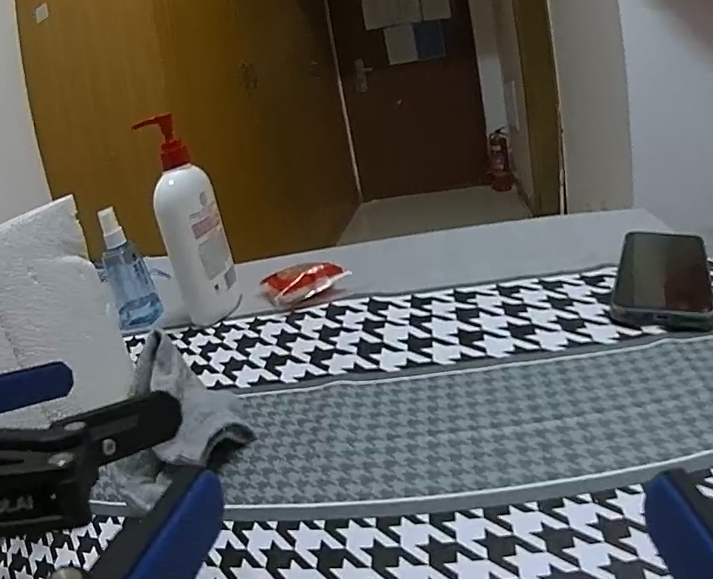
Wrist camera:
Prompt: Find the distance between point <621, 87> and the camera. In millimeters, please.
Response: 1136

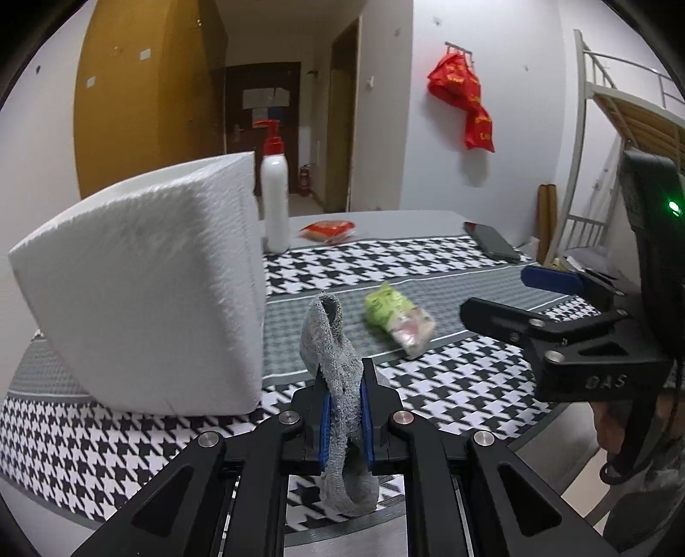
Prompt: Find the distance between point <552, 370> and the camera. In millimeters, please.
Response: 69

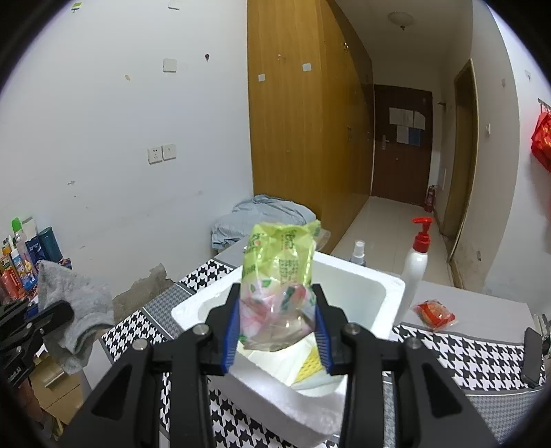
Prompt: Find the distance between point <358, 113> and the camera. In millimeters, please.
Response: 1948

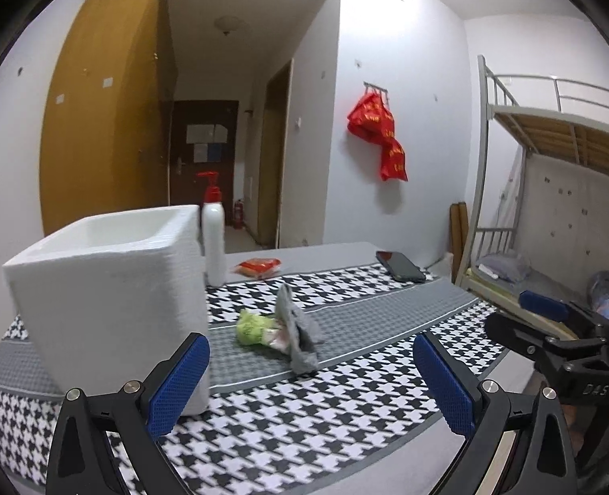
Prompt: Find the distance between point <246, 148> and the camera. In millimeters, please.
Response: 3504

